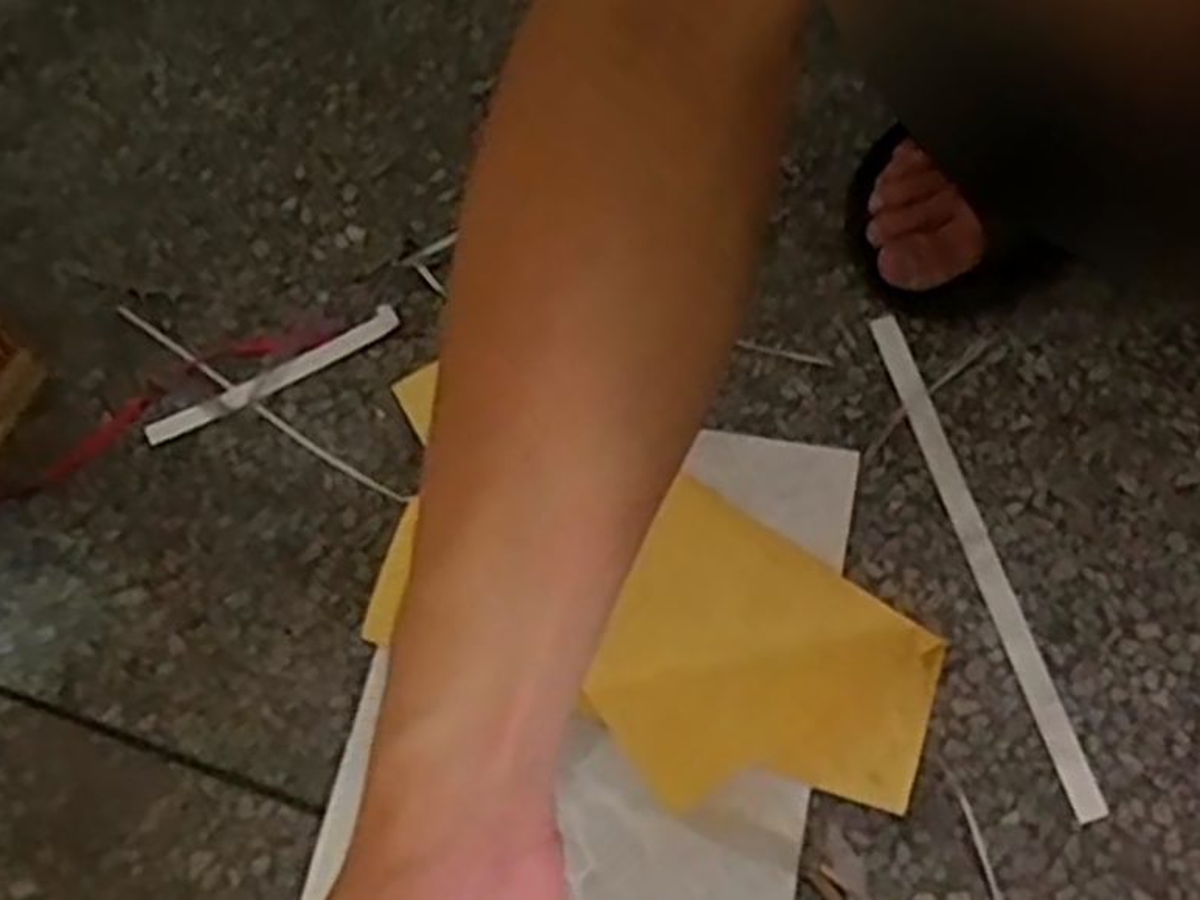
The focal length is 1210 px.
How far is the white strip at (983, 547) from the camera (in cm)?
57.0
